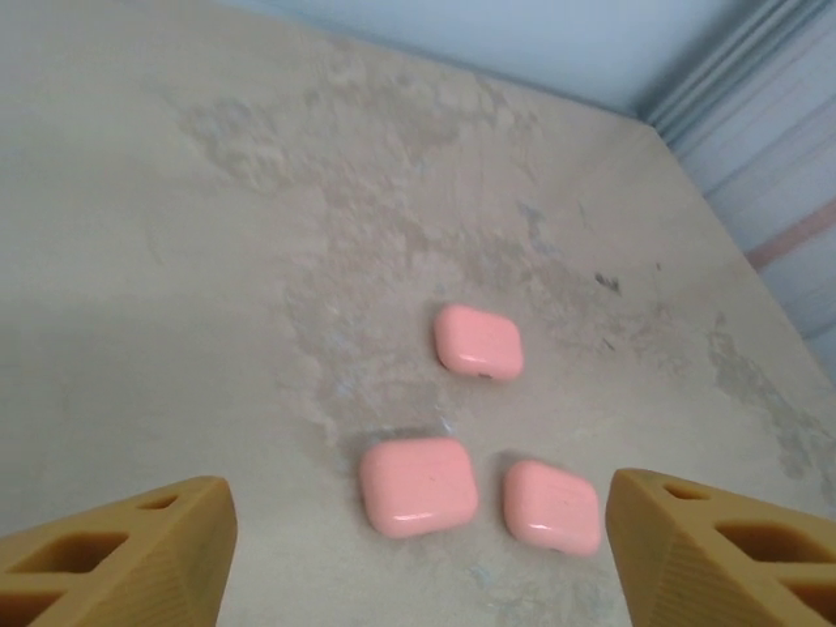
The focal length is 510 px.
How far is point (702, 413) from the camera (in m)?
0.418
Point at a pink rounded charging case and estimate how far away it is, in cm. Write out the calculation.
Pixel: (416, 482)
Opposite edges: (408, 439), (428, 532)
Span in pixels = sqrt((428 - 408)**2 + (532 - 439)**2) = 95 px
Real span ~ 4.4 cm
Distance from the camera = focal length * real span / span in pixels = 510 * 4.4 / 95 = 23.6 cm
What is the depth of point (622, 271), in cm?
47.8
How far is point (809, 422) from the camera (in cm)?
49.8
